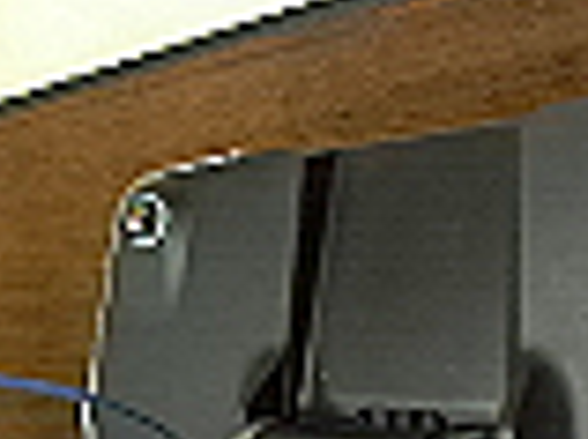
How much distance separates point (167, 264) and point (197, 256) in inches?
1.44

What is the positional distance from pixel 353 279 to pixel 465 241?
0.103 meters

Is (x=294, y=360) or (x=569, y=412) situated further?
(x=294, y=360)

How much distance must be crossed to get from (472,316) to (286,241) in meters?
0.174

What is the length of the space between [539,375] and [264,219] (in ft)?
0.916

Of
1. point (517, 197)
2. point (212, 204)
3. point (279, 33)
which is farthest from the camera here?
point (279, 33)

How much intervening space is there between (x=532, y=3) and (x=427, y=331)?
0.333 meters

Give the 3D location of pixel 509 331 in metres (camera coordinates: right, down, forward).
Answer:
(0.157, 0.081, 0.472)

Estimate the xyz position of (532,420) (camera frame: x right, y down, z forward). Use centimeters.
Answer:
(15.4, 13.0, 41.6)

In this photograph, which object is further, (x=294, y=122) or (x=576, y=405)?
(x=294, y=122)

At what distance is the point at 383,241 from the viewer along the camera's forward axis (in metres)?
0.572

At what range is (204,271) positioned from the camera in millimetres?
629

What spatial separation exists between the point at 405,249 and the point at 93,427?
34.1 centimetres

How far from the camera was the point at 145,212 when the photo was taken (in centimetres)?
67.3

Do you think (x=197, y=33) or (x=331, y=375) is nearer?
(x=331, y=375)

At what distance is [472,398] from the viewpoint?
0.472 m

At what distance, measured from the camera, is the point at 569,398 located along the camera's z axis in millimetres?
410

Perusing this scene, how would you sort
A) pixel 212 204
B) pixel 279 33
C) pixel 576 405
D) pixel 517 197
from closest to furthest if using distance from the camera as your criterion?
pixel 576 405
pixel 517 197
pixel 212 204
pixel 279 33

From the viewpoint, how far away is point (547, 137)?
0.471 meters

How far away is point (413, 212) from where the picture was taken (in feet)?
1.860

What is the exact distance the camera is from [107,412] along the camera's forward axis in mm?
641

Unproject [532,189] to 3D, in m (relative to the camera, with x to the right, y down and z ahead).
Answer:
(0.169, -0.021, 0.465)

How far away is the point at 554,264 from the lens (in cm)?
44.1
